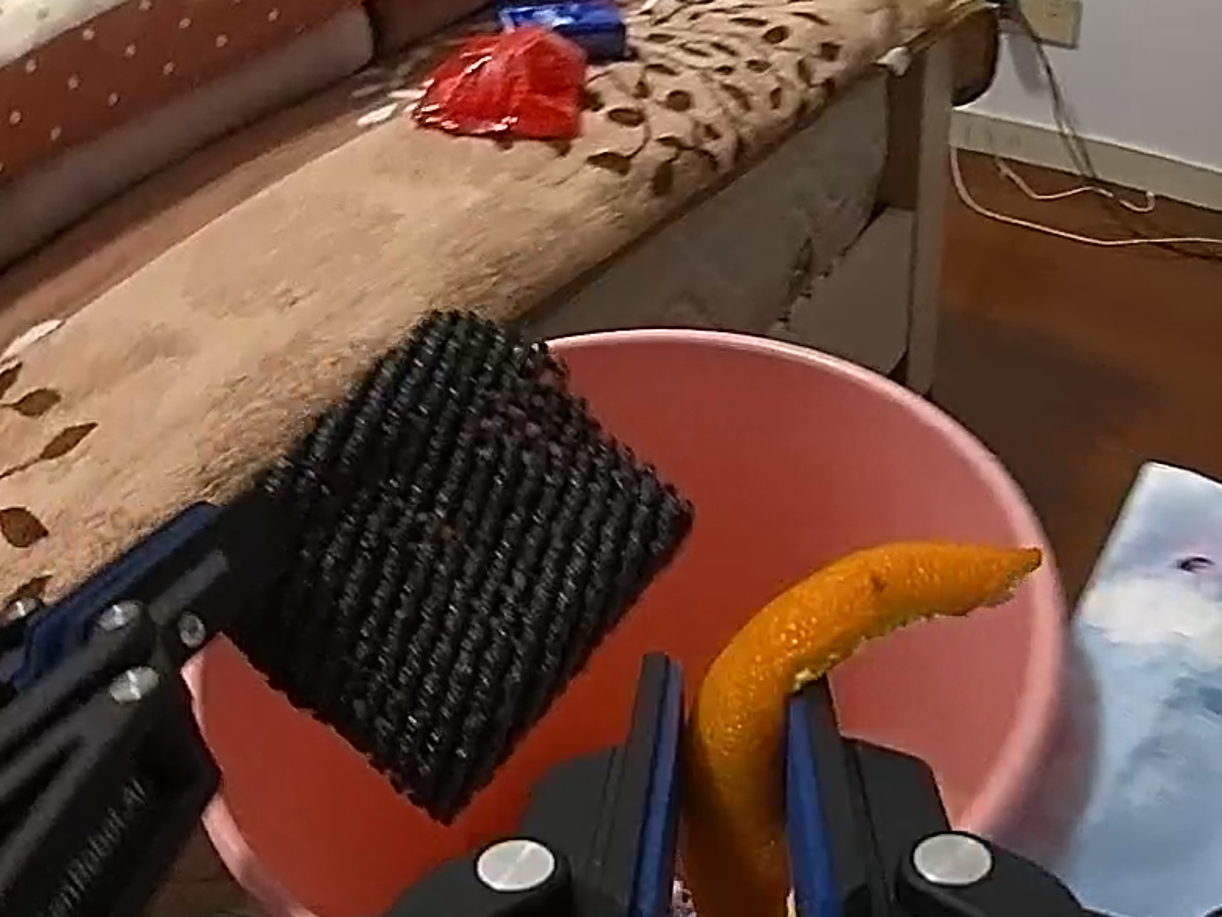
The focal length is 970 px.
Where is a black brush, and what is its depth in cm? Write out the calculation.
Location: (477, 533)
Edge pixels: (308, 433), (583, 662)
Span in the image = √((583 - 308)² + (662 - 433)²) = 358 px
True span ≈ 7.4 cm
Distance = focal length × true span / span in the image = 970 × 7.4 / 358 = 20.1 cm
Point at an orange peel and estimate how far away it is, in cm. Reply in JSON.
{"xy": [824, 618], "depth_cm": 11.2}
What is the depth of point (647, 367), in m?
0.31
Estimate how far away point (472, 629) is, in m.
0.19
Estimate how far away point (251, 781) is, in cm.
20.5
